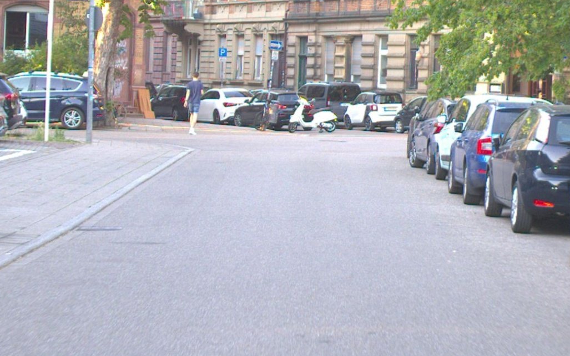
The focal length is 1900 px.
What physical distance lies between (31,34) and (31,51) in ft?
40.2

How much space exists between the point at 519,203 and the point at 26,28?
49.9 meters

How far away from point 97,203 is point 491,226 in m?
5.15

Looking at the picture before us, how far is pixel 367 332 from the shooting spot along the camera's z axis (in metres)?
11.9

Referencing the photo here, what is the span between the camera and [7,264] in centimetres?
1629

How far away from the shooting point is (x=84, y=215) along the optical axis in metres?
22.4

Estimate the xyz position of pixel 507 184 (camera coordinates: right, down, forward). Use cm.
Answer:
(286, 9, 2441)

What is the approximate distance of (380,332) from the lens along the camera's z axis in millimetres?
11904

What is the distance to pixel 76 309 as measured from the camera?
42.9 feet

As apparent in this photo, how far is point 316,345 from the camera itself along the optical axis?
444 inches

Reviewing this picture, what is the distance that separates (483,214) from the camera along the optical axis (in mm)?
24390

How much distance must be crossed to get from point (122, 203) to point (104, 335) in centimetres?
1297

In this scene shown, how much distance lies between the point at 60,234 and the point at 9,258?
122 inches

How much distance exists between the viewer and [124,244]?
18.6 m

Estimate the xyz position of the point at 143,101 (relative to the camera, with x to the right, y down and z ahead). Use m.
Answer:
(-4.49, -2.42, 60.37)

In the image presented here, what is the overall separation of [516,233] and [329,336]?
10393 mm

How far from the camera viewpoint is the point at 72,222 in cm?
2138

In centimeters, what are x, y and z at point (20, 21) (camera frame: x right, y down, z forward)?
(-951, -560, 6853)
